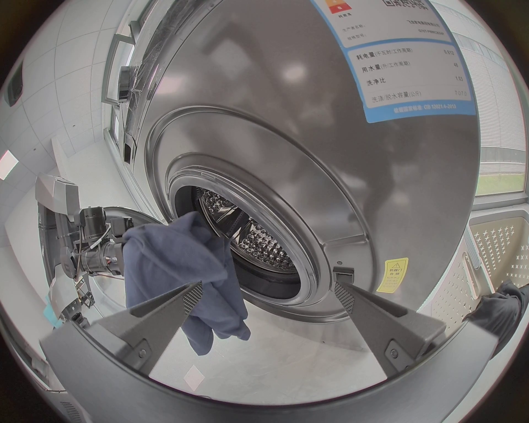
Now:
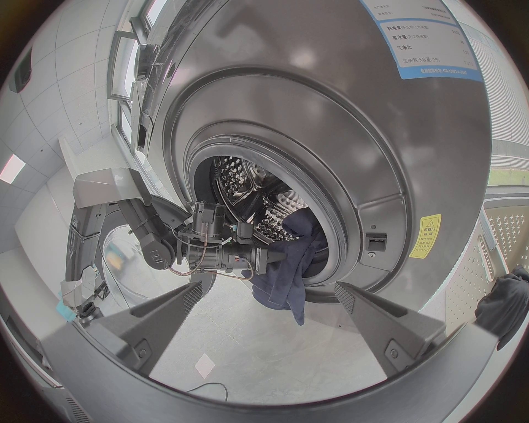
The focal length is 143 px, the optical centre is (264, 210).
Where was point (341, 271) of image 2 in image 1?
[314, 297]
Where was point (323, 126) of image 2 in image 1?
[286, 171]
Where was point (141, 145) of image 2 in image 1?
[127, 161]
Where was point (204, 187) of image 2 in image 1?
[185, 207]
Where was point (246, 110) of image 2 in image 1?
[215, 147]
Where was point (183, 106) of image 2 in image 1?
[161, 133]
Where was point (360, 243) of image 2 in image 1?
[329, 275]
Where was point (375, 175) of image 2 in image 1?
[339, 219]
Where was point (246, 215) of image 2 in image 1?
[231, 231]
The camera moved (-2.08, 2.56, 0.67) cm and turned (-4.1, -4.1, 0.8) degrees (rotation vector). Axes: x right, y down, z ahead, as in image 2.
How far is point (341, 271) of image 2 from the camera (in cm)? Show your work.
Same point in image 1: (314, 297)
Lens distortion: too large to triangulate
Estimated depth ≈ 18.6 cm
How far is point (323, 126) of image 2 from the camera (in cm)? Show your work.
Same point in image 1: (286, 171)
Lens distortion: too large to triangulate
Estimated depth ≈ 9.1 cm
